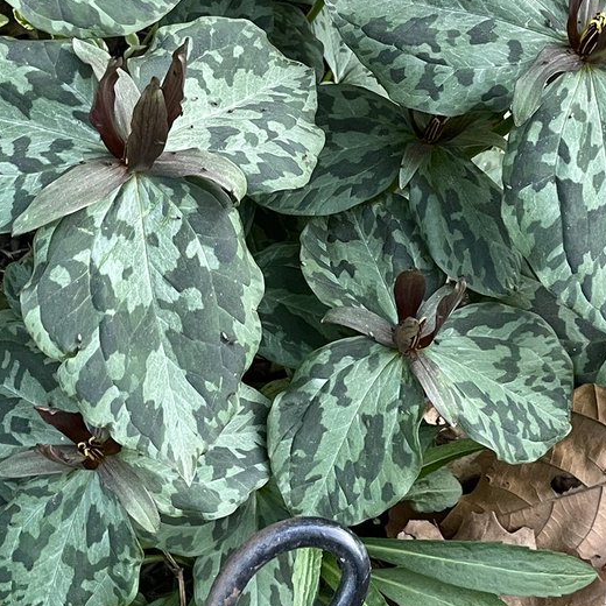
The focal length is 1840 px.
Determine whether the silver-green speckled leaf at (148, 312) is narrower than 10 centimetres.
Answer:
Yep.
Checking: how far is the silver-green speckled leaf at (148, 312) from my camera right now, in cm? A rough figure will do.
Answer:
60 centimetres.
